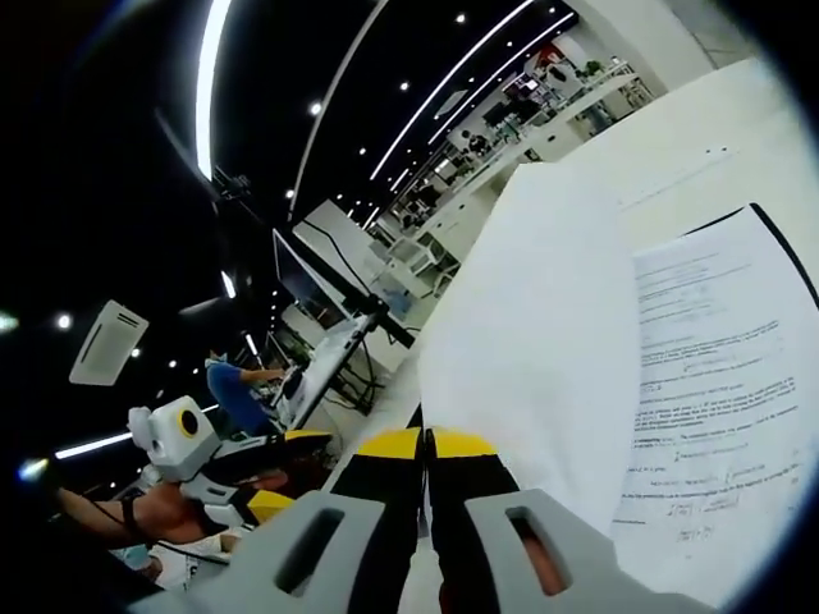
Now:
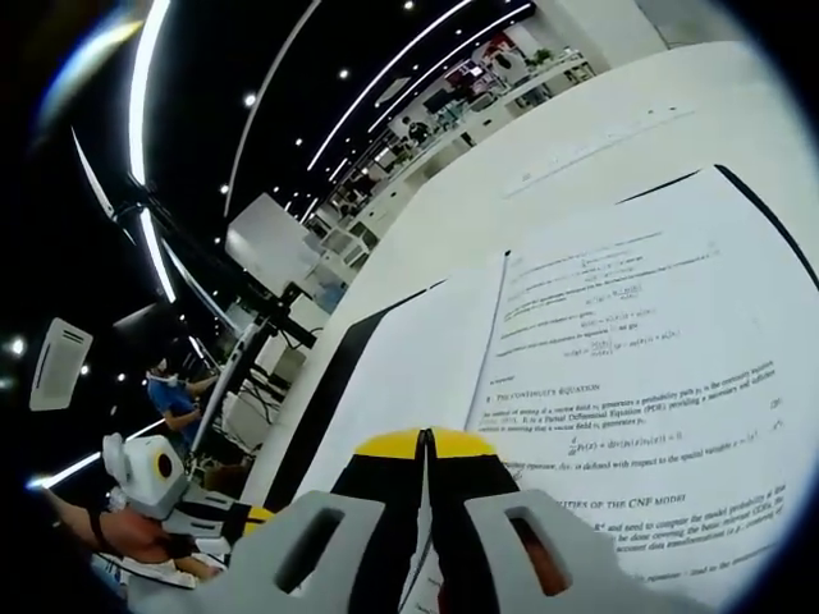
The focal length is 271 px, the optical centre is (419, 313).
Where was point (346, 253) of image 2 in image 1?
[412, 262]
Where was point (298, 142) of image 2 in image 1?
[362, 151]
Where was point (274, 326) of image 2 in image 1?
[373, 322]
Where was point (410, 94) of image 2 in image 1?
[467, 106]
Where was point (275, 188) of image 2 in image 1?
[339, 195]
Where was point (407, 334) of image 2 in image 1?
[538, 325]
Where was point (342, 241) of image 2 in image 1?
[409, 250]
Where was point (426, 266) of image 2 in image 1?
[538, 274]
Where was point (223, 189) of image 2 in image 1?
[288, 194]
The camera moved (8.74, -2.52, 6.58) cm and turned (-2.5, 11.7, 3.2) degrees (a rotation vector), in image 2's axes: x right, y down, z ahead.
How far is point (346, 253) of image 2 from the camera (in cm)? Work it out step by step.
Same point in image 1: (412, 262)
Lens distortion: small
Without the rotation = (412, 262) rotated by (2.5, -11.7, -3.2) degrees = (352, 250)
Shift in x = 352 - 346 = 6 px, too small to triangulate
Depth ≈ 322.7 cm
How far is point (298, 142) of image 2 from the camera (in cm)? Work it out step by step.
Same point in image 1: (362, 151)
Lens distortion: too large to triangulate
Depth ≈ 383.0 cm
